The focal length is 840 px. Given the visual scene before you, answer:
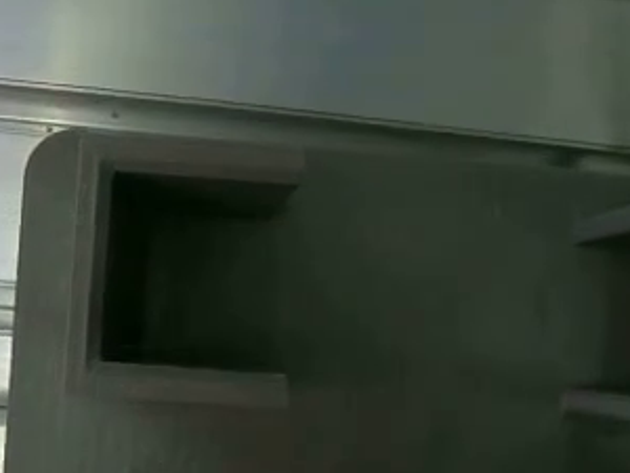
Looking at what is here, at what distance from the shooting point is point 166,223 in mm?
159

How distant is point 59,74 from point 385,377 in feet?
0.29

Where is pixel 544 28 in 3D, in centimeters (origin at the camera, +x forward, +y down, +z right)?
(18.2, -4.1, 4.5)

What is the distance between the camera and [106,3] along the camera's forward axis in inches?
6.57

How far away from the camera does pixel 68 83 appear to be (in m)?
0.16

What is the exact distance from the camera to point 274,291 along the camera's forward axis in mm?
161

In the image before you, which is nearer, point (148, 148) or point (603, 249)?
point (148, 148)

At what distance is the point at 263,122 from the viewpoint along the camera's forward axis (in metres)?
0.17

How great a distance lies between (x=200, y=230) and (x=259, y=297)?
1.7 centimetres

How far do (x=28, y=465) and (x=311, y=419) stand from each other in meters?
0.06

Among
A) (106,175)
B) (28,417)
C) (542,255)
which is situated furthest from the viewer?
(542,255)

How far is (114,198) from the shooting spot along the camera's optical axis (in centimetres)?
12.7

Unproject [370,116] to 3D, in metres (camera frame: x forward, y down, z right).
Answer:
(0.174, -0.024, 0.011)

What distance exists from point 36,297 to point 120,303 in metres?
0.02

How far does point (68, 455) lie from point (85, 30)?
0.274ft

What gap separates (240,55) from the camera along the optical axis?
17.1 cm

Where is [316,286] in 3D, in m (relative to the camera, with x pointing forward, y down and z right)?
(0.162, 0.010, 0.000)

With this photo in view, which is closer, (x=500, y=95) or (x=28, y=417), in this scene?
(x=28, y=417)

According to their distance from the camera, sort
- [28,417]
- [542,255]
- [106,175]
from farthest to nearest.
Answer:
[542,255], [28,417], [106,175]

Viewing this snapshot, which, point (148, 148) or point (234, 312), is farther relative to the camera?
point (234, 312)

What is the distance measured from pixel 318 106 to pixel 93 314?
0.07 meters

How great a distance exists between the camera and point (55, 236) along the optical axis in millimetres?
155

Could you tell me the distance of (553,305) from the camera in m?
0.17
